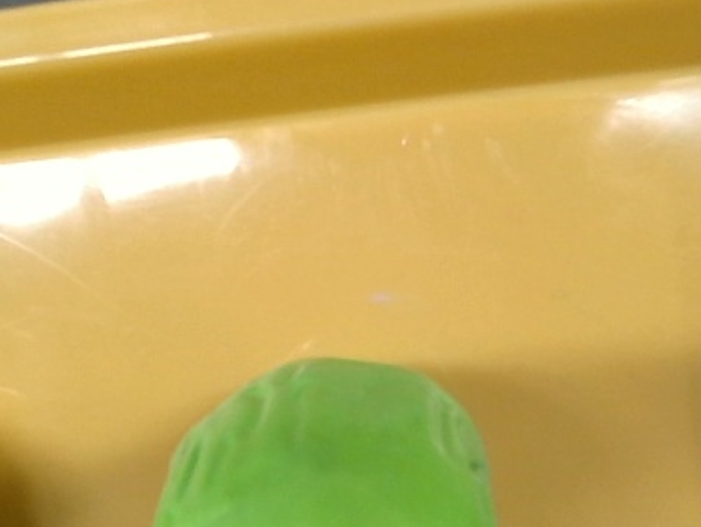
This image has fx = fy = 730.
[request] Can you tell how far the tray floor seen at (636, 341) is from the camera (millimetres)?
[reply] ~183 mm
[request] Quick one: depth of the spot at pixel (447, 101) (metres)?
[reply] ~0.190 m
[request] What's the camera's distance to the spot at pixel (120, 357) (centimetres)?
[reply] ~19.0 cm
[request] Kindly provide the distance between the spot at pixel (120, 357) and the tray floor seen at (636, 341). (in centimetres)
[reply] ~13.4 cm
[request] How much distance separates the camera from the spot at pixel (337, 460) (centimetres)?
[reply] ~11.3 cm
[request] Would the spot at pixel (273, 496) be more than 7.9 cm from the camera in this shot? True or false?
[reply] true
